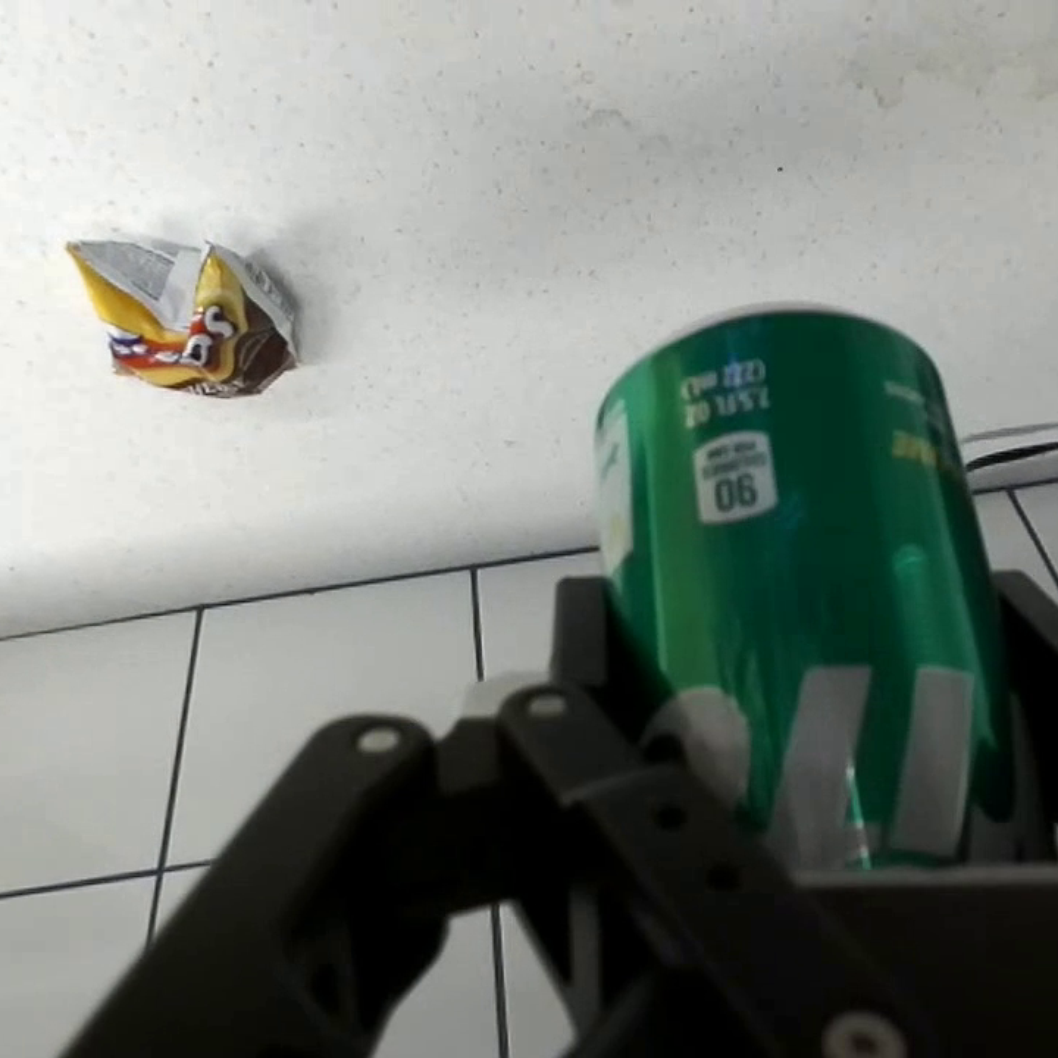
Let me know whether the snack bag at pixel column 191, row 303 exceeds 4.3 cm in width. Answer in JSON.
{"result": true}
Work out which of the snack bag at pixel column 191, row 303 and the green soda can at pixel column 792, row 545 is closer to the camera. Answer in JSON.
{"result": "green soda can"}
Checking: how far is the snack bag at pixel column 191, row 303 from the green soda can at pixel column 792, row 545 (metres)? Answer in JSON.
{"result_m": 0.46}
